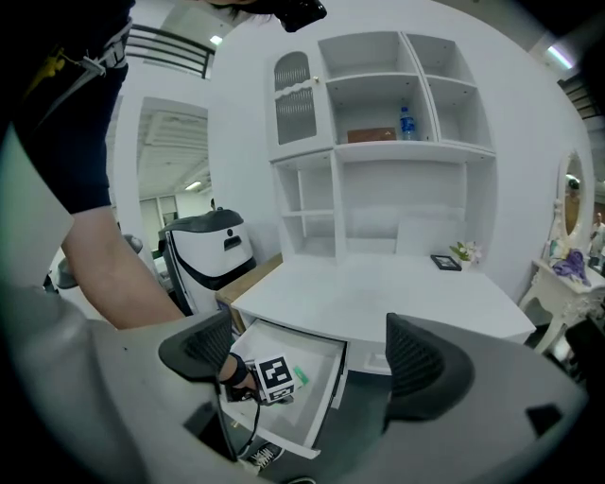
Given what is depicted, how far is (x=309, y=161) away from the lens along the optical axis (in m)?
0.624

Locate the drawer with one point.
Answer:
[311, 378]

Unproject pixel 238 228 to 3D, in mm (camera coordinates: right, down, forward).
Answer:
(-520, -99, 1070)

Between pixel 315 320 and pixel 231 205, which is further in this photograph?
pixel 231 205

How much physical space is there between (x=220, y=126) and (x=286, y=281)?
5.774 feet

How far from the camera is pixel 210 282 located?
0.838 metres

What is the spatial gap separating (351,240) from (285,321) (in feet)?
2.058

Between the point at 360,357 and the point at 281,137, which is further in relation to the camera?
the point at 281,137

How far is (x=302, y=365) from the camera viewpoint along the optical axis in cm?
39.3

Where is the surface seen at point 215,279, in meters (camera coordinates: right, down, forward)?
(-0.602, 0.260, 0.856)

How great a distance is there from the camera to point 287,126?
1.794 feet

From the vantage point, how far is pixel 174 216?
193.16 inches

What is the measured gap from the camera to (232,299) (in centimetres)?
61.9

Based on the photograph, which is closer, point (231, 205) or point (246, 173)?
point (246, 173)

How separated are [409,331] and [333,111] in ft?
2.724

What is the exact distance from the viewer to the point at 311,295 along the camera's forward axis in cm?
49.8

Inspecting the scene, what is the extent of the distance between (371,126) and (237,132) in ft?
3.876

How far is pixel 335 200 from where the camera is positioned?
23.20 inches
